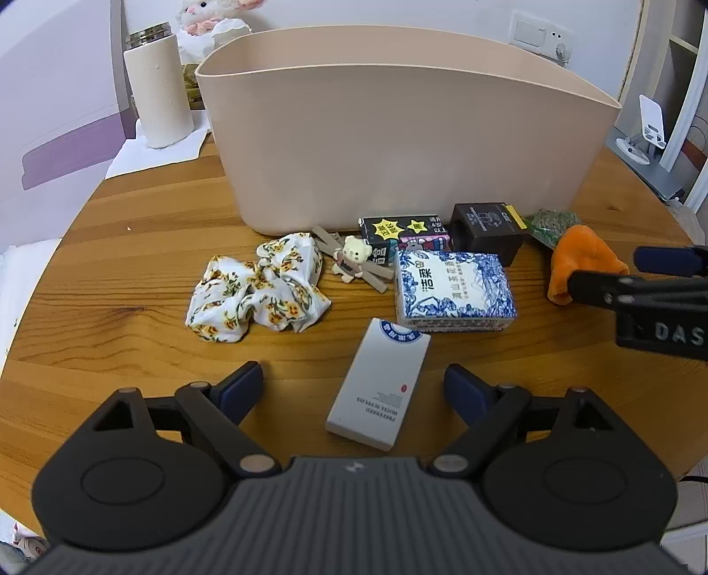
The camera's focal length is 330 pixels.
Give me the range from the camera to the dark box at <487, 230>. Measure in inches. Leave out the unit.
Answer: 7.4
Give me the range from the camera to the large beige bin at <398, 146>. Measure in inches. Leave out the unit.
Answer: 6.5
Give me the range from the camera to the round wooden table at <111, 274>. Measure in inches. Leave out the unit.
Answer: 8.0
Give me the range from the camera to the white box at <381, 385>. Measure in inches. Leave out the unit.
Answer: 5.7
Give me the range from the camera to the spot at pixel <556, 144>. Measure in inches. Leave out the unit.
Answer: 6.7
